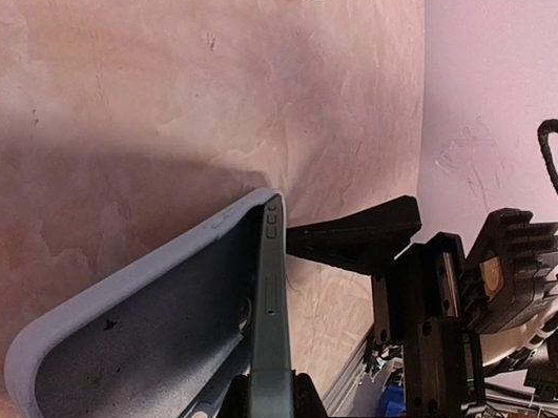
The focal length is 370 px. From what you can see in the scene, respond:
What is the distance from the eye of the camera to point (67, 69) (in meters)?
0.088

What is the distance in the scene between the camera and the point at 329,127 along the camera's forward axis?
0.250 metres

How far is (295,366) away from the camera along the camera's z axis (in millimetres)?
269

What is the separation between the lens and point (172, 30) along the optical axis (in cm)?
11.9

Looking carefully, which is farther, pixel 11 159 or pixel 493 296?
pixel 493 296

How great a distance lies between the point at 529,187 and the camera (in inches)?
23.04

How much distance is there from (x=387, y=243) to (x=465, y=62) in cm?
56.9

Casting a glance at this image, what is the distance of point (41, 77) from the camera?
8.1 cm

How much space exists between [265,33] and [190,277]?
12.0cm

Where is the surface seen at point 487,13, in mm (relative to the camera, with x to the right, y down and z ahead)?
(394, -364, 554)

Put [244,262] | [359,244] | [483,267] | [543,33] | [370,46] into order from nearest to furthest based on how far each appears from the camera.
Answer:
1. [483,267]
2. [244,262]
3. [359,244]
4. [370,46]
5. [543,33]

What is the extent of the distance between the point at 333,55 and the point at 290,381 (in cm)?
22.3

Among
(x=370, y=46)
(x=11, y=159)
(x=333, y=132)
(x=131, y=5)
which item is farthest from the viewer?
(x=370, y=46)

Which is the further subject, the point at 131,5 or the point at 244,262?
the point at 244,262

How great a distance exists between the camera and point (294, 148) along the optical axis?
0.690 ft

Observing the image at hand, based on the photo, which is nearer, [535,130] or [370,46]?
[370,46]

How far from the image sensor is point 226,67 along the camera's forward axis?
5.82 inches

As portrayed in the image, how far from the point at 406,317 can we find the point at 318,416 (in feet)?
0.492

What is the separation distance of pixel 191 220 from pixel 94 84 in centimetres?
6.7

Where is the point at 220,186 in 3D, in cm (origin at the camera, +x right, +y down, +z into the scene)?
(-2.5, -1.0, 15.8)

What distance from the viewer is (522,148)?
578 mm

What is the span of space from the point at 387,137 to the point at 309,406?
1.193 ft

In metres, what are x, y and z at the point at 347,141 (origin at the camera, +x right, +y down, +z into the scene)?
(0.054, -0.053, 0.285)
